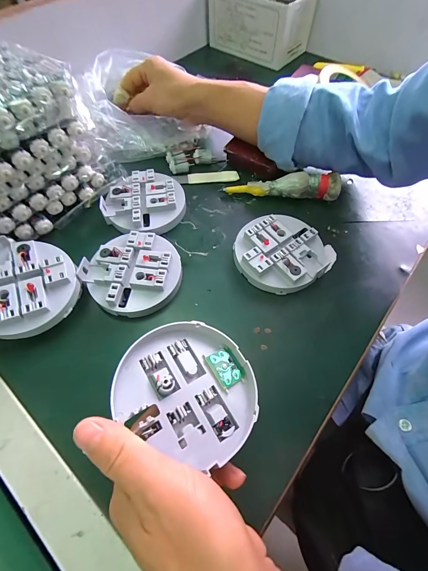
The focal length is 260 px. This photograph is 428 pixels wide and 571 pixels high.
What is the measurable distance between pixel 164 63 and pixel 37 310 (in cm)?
36.7

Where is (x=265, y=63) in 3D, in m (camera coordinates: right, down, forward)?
(0.104, -0.453, 0.539)

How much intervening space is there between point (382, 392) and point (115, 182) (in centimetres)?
40.9

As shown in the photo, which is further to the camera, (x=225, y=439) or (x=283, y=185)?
(x=283, y=185)

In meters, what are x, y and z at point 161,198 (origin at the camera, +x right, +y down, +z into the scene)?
(-0.068, -0.111, 0.339)

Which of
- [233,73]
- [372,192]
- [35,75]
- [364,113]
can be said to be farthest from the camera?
[233,73]

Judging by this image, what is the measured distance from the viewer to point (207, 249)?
328 mm

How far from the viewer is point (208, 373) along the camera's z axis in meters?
0.216

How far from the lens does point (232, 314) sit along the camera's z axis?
0.297 m

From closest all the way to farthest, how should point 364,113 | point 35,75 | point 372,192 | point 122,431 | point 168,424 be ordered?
point 122,431 < point 168,424 < point 35,75 < point 364,113 < point 372,192

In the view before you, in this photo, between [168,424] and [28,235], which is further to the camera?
[28,235]

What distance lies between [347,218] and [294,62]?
0.445 metres

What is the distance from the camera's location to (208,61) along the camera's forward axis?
56.0cm

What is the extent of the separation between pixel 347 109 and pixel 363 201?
4.70 inches

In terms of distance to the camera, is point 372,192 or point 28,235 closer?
point 28,235

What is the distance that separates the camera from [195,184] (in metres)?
0.383

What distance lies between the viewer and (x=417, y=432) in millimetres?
248

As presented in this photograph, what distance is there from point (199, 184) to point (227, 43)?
1.374ft

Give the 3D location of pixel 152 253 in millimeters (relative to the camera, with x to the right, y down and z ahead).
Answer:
(-70, -36, 301)

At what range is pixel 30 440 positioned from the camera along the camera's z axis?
0.230 metres

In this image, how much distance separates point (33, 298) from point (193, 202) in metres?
0.223

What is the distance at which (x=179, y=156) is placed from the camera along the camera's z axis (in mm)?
391

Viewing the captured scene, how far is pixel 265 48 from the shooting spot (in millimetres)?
514
